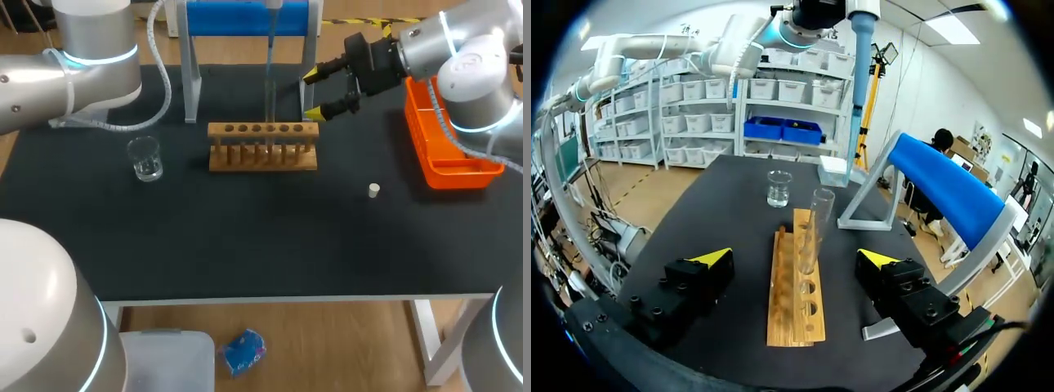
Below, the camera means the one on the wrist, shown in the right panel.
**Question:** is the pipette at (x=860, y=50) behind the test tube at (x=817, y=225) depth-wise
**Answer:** nope

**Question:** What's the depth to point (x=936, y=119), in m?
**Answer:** about 2.078 m

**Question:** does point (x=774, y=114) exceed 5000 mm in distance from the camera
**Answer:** nope

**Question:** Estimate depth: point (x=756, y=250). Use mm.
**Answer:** about 335 mm

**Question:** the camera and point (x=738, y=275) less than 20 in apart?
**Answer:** yep

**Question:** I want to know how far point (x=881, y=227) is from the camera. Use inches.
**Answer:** about 16.9 in

